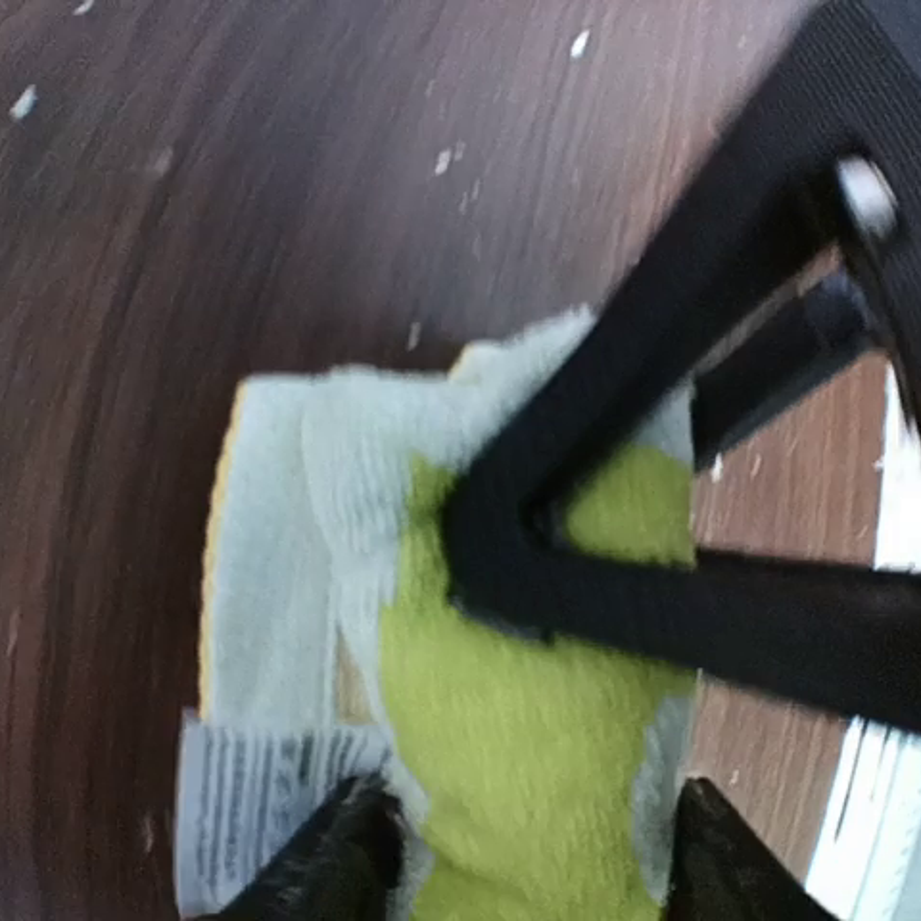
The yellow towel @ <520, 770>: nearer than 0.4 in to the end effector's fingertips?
no

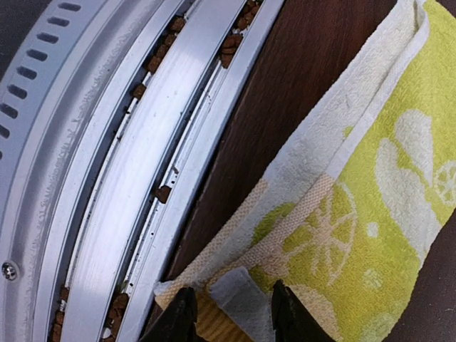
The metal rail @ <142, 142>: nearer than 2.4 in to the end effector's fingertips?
no

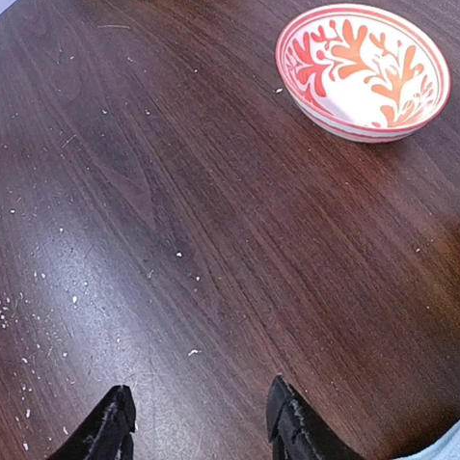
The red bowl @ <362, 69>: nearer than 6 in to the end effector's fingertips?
no

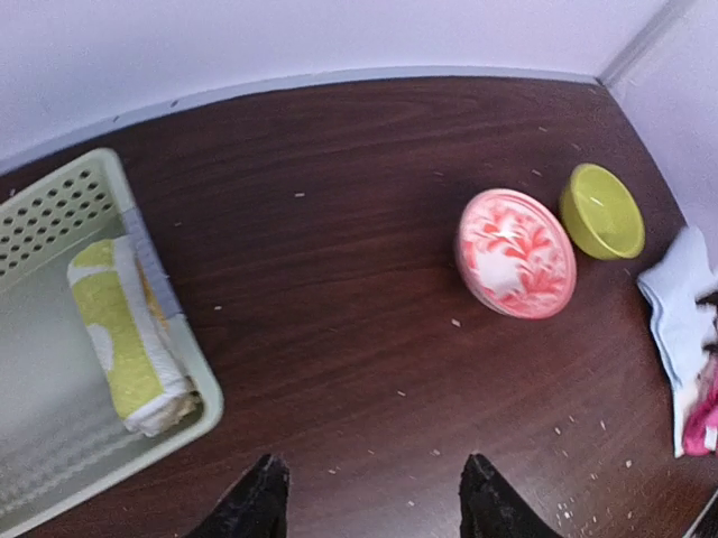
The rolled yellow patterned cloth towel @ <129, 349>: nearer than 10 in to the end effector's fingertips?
yes

